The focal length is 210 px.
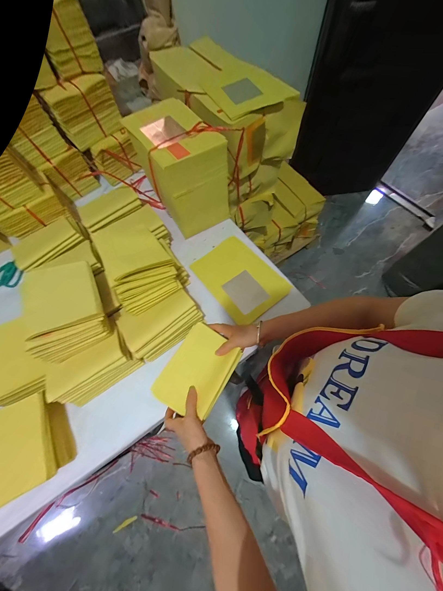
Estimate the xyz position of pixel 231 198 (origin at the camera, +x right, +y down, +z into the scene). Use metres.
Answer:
(0.038, -0.357, 0.781)

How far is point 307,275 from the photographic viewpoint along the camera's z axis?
65.03 inches

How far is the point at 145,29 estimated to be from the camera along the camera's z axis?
691mm

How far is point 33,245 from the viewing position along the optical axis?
572 millimetres

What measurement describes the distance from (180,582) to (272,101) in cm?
196.0

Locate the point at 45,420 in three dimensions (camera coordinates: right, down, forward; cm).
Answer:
(-34.0, 24.1, 40.9)

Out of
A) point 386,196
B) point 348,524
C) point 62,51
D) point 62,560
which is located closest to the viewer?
point 348,524

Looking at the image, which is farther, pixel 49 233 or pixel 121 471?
pixel 121 471

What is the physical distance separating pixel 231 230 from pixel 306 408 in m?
0.543

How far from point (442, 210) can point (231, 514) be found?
2.539m

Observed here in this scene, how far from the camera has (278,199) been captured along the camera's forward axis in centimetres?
131.8

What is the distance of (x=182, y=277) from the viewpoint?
550 mm

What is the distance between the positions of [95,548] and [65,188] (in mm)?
1660

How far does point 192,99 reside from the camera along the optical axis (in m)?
0.626

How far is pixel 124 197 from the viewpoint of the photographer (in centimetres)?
60.0

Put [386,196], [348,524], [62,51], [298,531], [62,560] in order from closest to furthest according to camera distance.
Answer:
[348,524] → [298,531] → [62,51] → [62,560] → [386,196]

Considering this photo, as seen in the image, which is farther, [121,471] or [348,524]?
[121,471]

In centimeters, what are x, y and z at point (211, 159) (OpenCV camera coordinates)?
(-2.4, -31.3, 48.9)

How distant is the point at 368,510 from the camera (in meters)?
0.145

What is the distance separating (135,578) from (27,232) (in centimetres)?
161.5

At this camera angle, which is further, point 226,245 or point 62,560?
point 62,560

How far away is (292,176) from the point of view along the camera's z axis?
52.46 inches

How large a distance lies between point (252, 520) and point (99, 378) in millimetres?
1183
